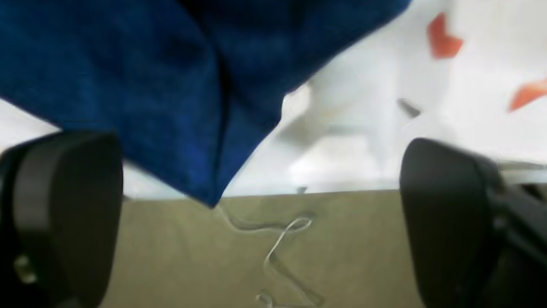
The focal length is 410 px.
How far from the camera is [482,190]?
0.071 meters

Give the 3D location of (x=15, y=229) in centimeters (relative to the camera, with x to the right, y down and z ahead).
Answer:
(-4.3, 1.3, 6.6)

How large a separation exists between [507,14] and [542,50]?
0.015 m

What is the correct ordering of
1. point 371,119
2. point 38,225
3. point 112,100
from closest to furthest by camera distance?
point 38,225 < point 112,100 < point 371,119

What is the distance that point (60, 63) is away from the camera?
0.121 m

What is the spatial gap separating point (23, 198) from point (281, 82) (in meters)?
0.075

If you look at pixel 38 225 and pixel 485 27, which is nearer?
pixel 38 225

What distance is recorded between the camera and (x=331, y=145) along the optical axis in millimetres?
137

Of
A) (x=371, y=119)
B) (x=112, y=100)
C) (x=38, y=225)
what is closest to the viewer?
(x=38, y=225)

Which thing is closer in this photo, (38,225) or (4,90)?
(38,225)

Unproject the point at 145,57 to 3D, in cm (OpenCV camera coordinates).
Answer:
(-3.5, -2.6, 11.5)

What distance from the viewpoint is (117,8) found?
0.121 m

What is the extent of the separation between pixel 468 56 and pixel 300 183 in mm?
62

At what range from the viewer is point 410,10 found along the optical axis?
0.118 m

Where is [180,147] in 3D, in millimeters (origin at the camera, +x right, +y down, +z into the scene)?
(-25, -1, 111)

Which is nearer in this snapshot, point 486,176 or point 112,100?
point 486,176

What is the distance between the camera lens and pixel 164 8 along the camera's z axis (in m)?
0.119

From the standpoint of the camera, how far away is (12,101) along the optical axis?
0.133m

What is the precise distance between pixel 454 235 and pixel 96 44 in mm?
107

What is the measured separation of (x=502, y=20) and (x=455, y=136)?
3.4 cm

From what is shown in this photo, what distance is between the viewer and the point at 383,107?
0.130 metres

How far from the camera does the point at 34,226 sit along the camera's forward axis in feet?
0.216

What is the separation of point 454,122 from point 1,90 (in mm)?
143
